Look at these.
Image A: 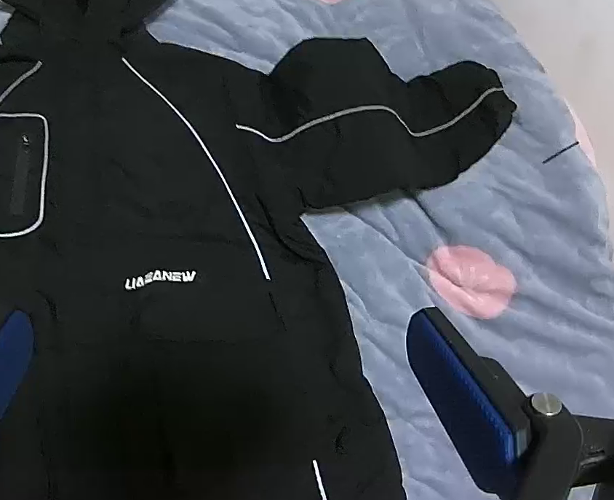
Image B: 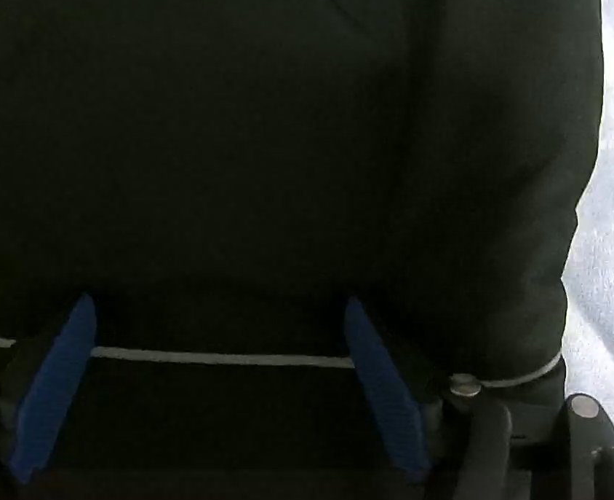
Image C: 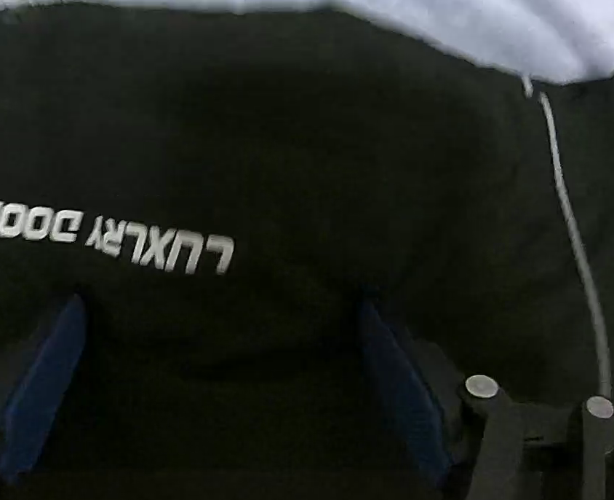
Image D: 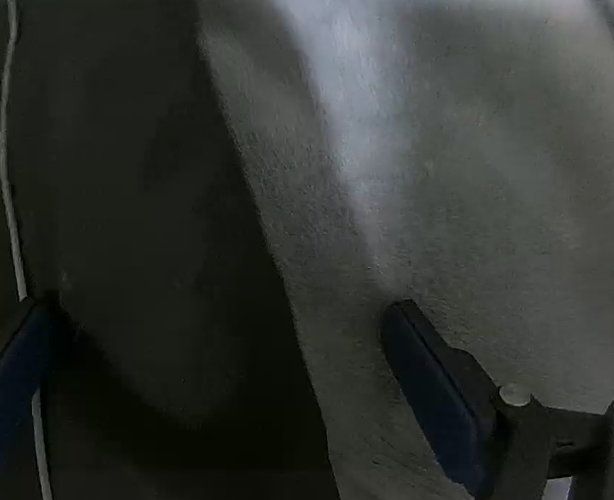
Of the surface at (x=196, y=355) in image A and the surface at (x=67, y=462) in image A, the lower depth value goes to the surface at (x=67, y=462) in image A.
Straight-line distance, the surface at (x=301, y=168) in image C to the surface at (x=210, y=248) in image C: 3.0 cm.
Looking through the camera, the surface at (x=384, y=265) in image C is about 11.5 cm away.
